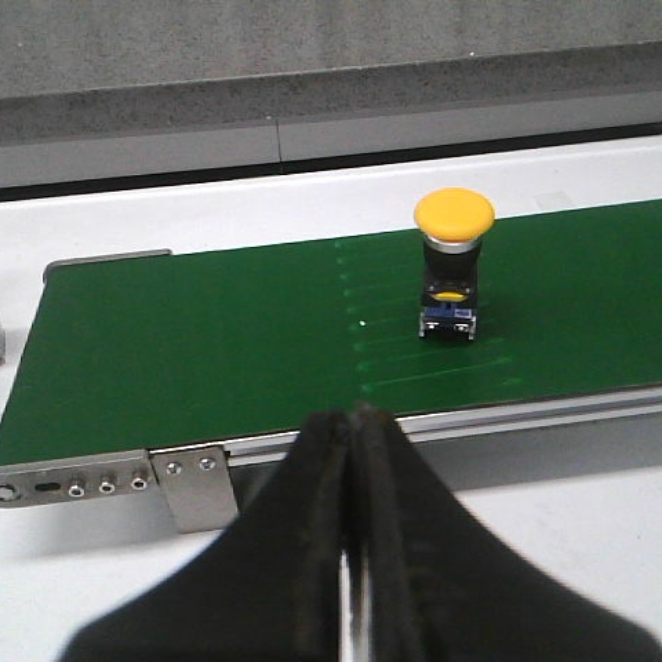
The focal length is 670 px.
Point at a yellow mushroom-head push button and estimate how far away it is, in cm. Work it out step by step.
Pixel: (451, 217)
Endpoints: (454, 188), (454, 335)
Span in the image = 335 - 188 = 147 px
True span ≈ 7.7 cm
Distance = focal length · true span / span in the image = 670 · 7.7 / 147 = 35.1 cm
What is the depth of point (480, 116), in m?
0.612
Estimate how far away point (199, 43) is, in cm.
61.0
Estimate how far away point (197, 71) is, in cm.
56.4
